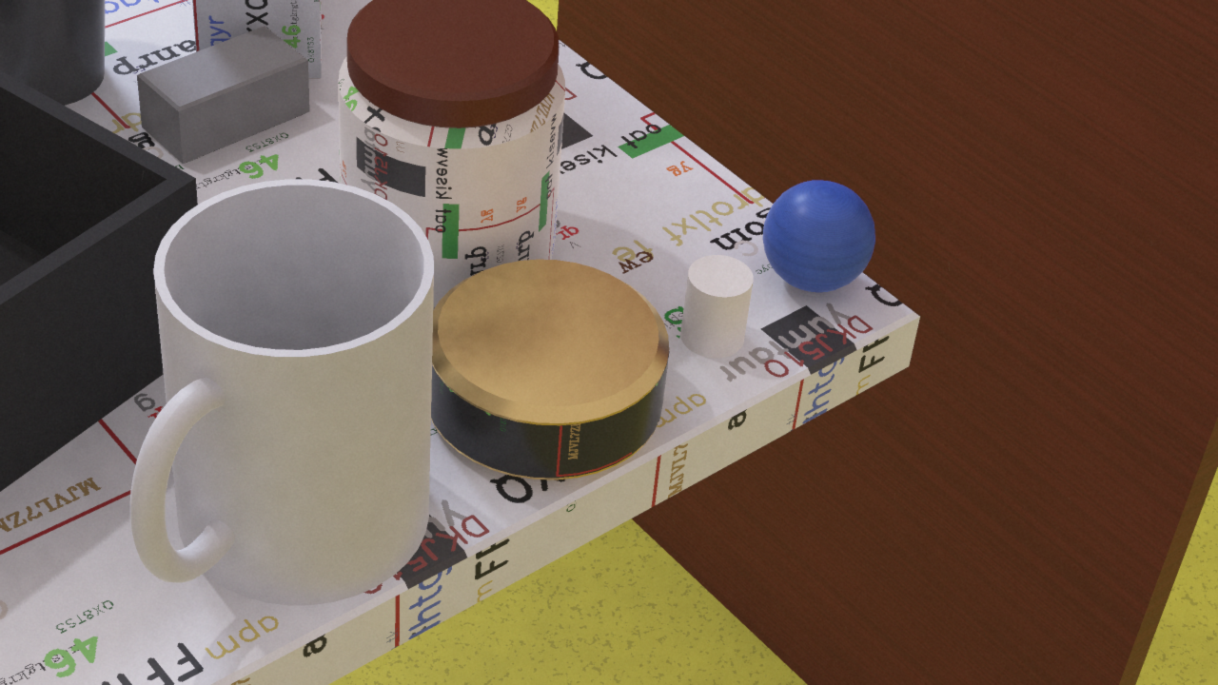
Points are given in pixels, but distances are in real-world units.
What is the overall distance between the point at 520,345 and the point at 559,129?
89 millimetres

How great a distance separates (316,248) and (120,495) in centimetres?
11.0

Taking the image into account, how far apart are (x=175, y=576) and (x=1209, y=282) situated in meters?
0.579

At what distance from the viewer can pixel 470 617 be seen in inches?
57.92

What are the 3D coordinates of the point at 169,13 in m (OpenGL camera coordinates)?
(-0.193, 0.144, -0.916)

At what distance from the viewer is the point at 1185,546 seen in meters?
1.123

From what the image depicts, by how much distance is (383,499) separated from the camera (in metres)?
0.655

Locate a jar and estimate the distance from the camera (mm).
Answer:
(457, 126), 724 mm

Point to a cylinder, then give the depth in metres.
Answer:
(717, 305), 0.757 metres

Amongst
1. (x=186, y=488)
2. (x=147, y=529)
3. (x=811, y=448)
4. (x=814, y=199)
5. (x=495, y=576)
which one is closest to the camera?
(x=147, y=529)

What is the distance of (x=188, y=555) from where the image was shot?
63.9cm

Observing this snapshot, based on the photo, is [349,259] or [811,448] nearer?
[349,259]

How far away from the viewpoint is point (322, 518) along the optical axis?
0.645 m

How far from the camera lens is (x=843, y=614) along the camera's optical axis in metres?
1.379

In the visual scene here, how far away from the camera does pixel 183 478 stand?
2.158 ft

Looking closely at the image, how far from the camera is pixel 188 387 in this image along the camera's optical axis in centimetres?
60.6

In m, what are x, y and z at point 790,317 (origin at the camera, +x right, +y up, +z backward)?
(0.069, 0.010, -0.794)

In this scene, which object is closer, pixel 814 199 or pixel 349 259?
pixel 349 259
